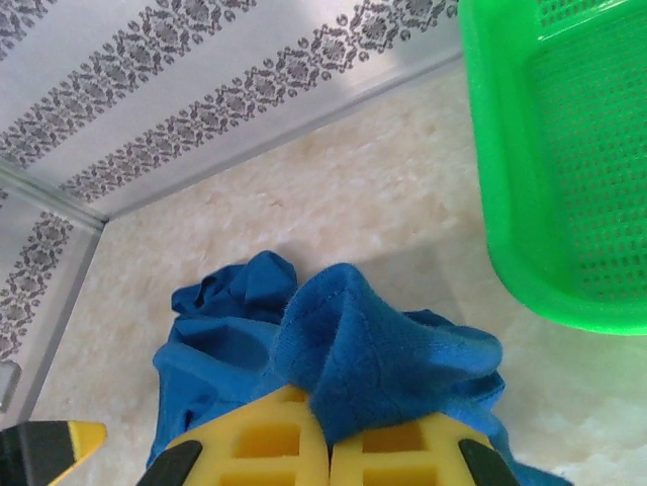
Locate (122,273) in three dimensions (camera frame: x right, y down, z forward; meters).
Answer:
(-0.368, 0.049, 0.725)

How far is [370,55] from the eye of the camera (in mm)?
522

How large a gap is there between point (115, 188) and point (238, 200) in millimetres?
371

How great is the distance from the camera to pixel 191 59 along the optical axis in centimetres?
55.0

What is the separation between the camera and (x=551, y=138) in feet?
1.20

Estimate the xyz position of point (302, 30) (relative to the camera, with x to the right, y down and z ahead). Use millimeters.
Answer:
(-27, -275, 503)

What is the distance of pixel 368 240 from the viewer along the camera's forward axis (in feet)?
1.43

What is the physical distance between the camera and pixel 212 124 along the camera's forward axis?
2.140 feet

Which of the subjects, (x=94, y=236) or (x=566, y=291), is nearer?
(x=566, y=291)

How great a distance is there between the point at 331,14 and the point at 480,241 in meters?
0.33

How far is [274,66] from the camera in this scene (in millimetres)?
550

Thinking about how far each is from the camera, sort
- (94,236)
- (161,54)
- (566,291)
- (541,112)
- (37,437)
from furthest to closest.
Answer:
(94,236), (161,54), (541,112), (37,437), (566,291)

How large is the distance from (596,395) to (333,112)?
0.47m

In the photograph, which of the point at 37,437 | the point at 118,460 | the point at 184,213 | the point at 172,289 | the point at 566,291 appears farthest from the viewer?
the point at 184,213

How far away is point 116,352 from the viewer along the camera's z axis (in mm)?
616

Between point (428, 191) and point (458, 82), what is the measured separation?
0.15 m

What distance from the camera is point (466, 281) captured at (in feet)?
1.16

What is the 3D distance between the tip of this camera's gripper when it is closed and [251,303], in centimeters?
37.4

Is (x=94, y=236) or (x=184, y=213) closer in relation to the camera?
(x=184, y=213)

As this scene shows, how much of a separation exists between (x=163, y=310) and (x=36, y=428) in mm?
274

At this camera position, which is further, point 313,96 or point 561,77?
point 313,96

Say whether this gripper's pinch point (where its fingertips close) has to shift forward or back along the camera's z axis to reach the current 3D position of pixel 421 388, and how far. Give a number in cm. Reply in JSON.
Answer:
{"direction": "back", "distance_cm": 1.9}

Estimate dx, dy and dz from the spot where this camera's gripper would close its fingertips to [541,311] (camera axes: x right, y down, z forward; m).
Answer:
(0.121, 0.001, 0.128)

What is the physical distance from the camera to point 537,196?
0.33 m

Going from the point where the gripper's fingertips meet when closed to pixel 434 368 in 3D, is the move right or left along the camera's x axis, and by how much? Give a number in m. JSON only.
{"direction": "right", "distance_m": 0.021}

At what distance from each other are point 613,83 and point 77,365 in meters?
0.83

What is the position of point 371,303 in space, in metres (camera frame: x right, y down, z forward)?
(0.009, 0.010, 0.074)
